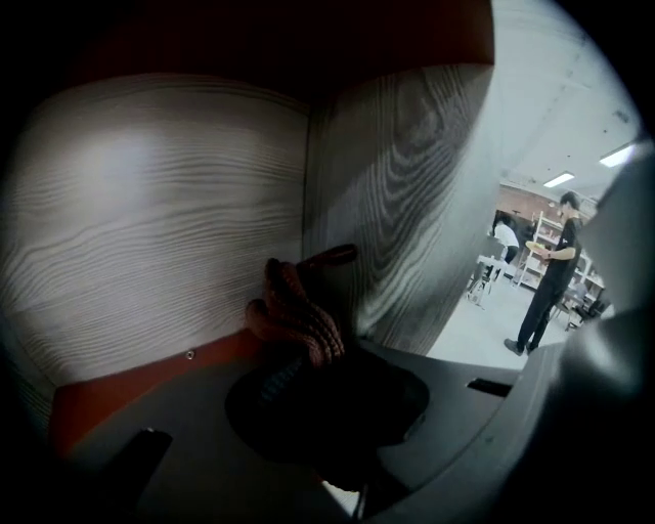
Compute the norm of the vector from the spot at pixel (374, 201) to the bunched reddish-brown cloth located at (296, 306). Measure in millimetres.
80 millimetres

Tell me the distance between the camera and the bunched reddish-brown cloth located at (296, 306). Measure in millimetres.
88 millimetres

Depth check: which is nearer the camera, the spot at pixel (374, 201) or the spot at pixel (350, 247)?
the spot at pixel (374, 201)

Estimate the distance that separates the spot at pixel (299, 293) and the spot at pixel (398, 220). Measure in millimetres.
73 millimetres

